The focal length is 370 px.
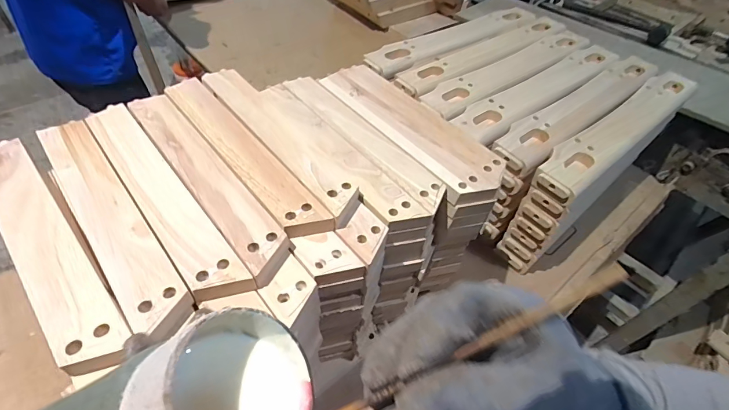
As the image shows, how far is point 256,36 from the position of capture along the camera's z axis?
114.9 centimetres

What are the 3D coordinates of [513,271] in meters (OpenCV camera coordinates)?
(0.263, 0.118, 0.659)

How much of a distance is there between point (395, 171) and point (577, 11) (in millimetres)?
1224

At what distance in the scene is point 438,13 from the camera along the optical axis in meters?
1.283

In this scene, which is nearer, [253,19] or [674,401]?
[674,401]

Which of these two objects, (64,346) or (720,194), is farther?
(720,194)

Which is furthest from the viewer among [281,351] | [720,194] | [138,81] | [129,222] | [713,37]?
[713,37]

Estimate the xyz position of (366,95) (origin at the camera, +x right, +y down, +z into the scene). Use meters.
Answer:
(0.003, -0.152, 0.517)

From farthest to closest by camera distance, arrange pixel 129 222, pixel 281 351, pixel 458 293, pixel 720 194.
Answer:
pixel 720 194, pixel 129 222, pixel 281 351, pixel 458 293

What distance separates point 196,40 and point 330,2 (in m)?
0.504

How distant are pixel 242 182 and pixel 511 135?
422mm

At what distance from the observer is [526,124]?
1.985 ft

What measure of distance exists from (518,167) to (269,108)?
1.186ft

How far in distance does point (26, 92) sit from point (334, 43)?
2088mm

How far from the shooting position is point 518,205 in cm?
58.8

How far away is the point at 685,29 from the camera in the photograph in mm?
1458

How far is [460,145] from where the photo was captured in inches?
18.00

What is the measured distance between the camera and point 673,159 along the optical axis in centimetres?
89.2

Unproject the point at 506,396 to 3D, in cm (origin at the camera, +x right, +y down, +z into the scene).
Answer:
(6.3, 8.4, 16.4)

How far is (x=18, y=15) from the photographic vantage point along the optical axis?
85.4 cm

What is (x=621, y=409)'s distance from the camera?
19.7 centimetres

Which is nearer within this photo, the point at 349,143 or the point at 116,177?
the point at 116,177

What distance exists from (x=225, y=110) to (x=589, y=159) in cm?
51.6
